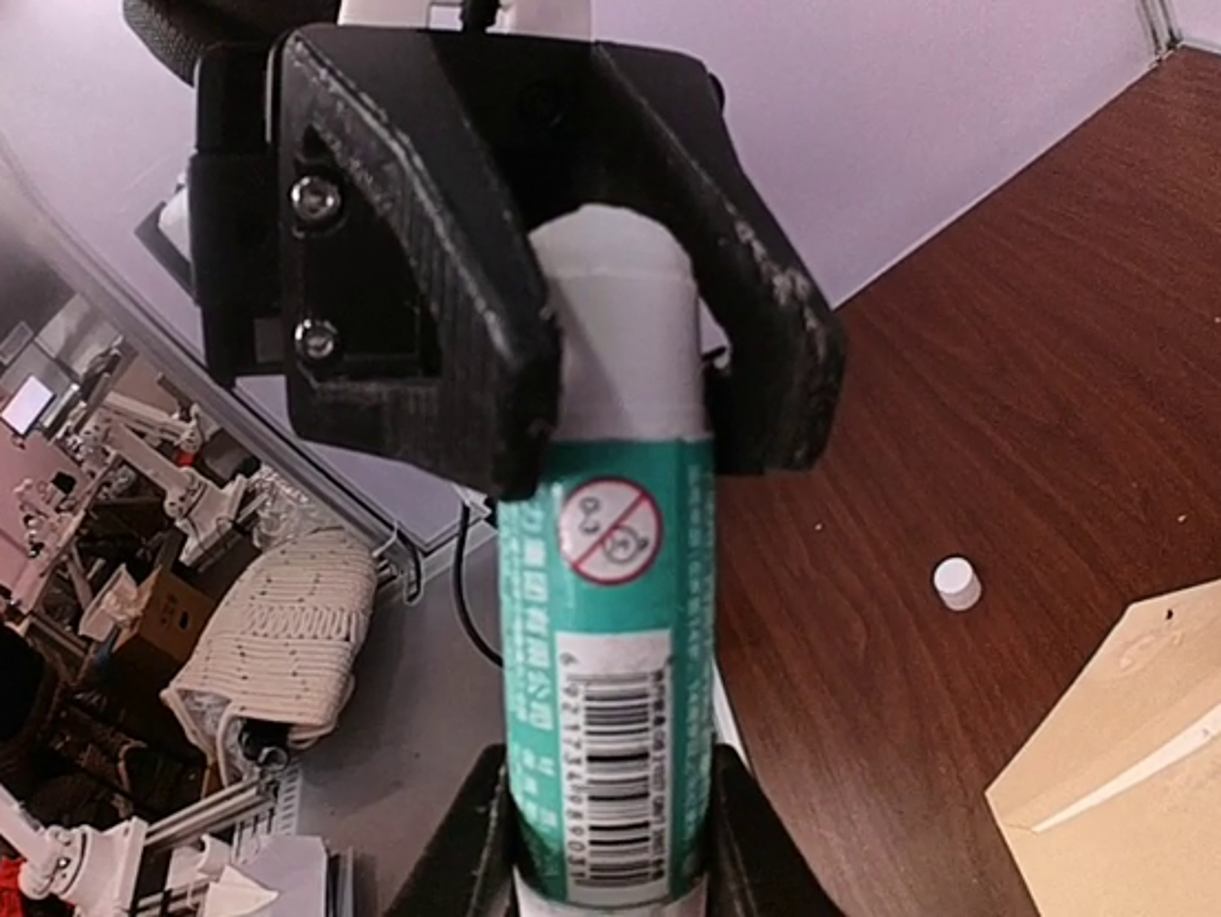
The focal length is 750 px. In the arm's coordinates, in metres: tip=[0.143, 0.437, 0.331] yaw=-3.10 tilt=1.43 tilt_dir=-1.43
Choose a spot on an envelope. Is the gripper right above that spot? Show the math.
Envelope: pixel (1142, 805)
Spot straight below the gripper: (608, 783)
Gap right in the image ≈ 0.084 m
Gap up in the image ≈ 0.048 m (as if seen from straight overhead; perspective puts the point's pixel below the landing spot)
Image right, in the arm's axes = (cos(yaw), sin(yaw)) = (cos(-3.10), sin(-3.10)) = (-0.999, -0.042)
Image up, in the arm's axes = (-sin(yaw), cos(yaw)) = (0.042, -0.999)
Move = gap right × image right + gap up × image up = 0.084 × (-0.999, -0.042) + 0.048 × (0.042, -0.999) = (-0.082, -0.051) m
New position = tip + move = (0.143, 0.437) + (-0.082, -0.051) = (0.061, 0.386) m
Length of the move = √((-0.082)² + (-0.051)²) = 0.097 m
Lined up (within 0.02 m)? 0.097 ≥ 0.02, so no
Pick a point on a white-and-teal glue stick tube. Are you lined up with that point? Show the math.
White-and-teal glue stick tube: pixel (609, 554)
Spot straight below the gripper: (608, 783)
Gap right in the image ≈ 0.024 m
Gap up in the image ≈ 0.003 m
Image right, in the arm's axes = (cos(yaw), sin(yaw)) = (cos(-3.10), sin(-3.10)) = (-0.999, -0.042)
Image up, in the arm's axes = (-sin(yaw), cos(yaw)) = (0.042, -0.999)
Move = gap right × image right + gap up × image up = 0.024 × (-0.999, -0.042) + 0.003 × (0.042, -0.999) = (-0.024, -0.004) m
New position = tip + move = (0.143, 0.437) + (-0.024, -0.004) = (0.119, 0.433) m
Length of the move = √((-0.024)² + (-0.004)²) = 0.024 m
Lined up (within 0.02 m)? 0.024 ≥ 0.02, so no
